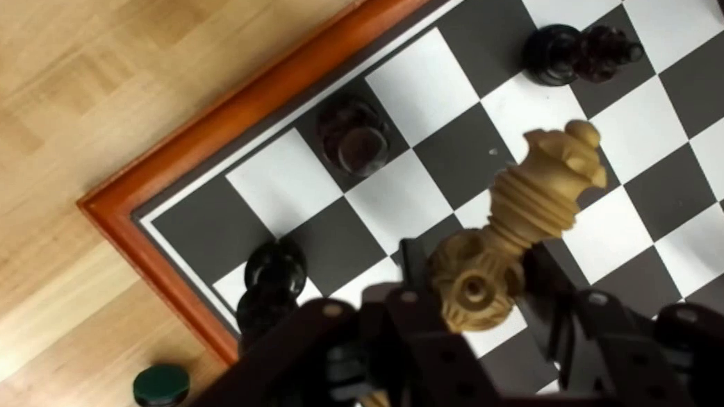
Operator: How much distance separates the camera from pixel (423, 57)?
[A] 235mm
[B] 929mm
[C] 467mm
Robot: A
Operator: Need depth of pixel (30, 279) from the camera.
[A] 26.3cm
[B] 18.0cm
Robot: A
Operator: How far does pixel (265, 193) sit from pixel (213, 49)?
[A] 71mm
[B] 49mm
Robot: A
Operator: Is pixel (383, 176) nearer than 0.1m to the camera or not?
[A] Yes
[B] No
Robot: B
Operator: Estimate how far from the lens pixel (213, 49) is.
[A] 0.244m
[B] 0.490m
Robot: A
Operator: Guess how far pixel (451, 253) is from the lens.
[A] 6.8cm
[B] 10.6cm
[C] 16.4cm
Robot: C
